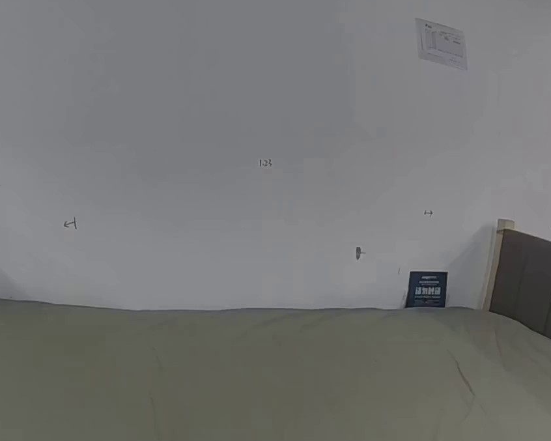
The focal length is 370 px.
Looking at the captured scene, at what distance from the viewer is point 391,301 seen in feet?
4.359

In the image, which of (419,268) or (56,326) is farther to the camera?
(419,268)

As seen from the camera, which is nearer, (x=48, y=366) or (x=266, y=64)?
(x=48, y=366)

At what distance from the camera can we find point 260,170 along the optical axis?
3.881 ft

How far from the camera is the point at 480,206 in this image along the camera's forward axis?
4.434 feet

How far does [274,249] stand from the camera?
1220 millimetres

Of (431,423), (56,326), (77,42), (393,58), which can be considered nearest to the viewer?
(431,423)

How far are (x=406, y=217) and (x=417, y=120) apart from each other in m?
0.346

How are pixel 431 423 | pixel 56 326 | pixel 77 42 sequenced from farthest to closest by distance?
pixel 77 42, pixel 56 326, pixel 431 423

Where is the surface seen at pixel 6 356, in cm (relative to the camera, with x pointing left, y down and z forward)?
(61.8, 30.4, 65.4)

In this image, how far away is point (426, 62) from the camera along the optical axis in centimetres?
124.9

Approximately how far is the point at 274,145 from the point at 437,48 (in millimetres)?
755

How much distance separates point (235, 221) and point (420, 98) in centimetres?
79.9

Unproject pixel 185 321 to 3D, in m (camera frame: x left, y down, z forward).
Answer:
(0.254, 0.288, 1.002)

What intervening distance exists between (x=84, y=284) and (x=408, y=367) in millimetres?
1027

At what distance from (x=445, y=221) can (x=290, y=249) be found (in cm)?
61.5

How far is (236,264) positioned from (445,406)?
0.767 meters

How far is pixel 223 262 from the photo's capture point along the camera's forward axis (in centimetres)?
119.1

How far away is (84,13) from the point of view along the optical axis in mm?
1012

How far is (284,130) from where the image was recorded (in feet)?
3.882

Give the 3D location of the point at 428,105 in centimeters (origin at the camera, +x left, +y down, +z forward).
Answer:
(-56.4, -42.6, 126.6)

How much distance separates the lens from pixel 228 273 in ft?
3.931
